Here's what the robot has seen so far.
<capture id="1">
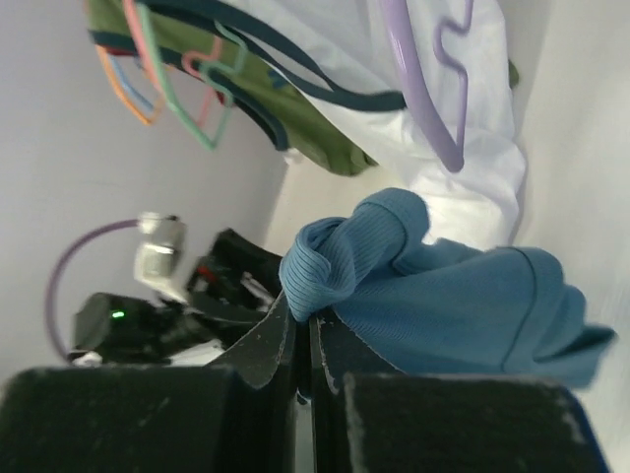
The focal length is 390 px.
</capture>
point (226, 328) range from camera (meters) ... 0.373
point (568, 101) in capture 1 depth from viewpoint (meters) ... 0.483
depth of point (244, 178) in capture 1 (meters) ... 0.882
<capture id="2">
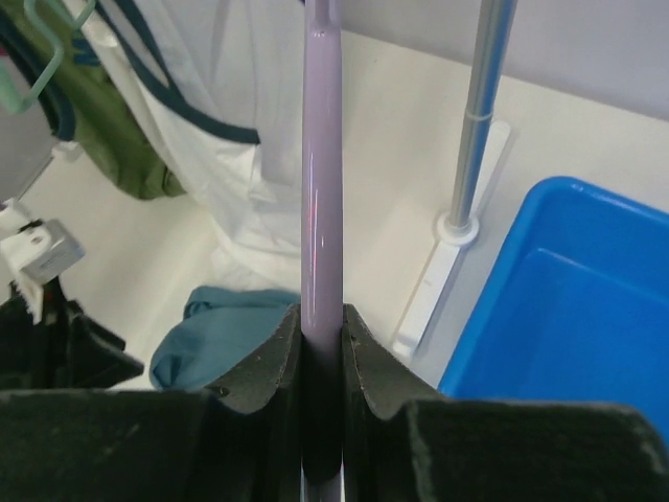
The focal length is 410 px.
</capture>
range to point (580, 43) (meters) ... 0.562
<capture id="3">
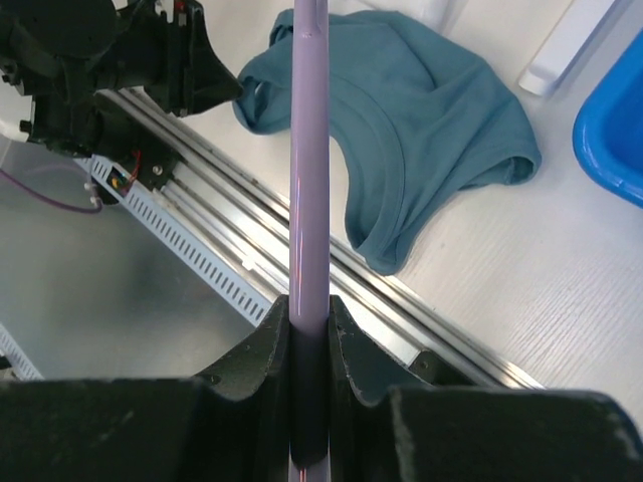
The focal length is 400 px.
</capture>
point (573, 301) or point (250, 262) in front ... point (573, 301)
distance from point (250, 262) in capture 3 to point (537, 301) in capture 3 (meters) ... 0.328
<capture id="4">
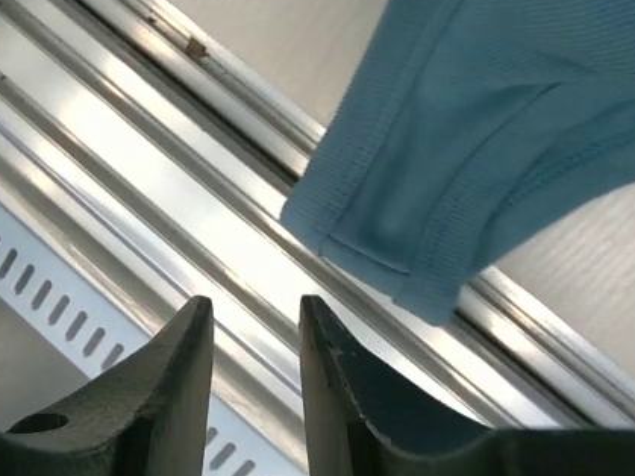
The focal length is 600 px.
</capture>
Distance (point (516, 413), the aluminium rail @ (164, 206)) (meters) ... 0.160
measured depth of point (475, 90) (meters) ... 0.194
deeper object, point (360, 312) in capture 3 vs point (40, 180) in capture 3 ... point (40, 180) in capture 3
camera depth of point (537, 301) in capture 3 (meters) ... 0.381
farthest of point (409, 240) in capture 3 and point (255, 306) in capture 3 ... point (255, 306) in capture 3
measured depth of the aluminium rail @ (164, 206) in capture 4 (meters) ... 0.243
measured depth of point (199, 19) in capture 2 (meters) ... 0.371
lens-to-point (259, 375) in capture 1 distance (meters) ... 0.069
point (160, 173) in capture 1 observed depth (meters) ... 0.757
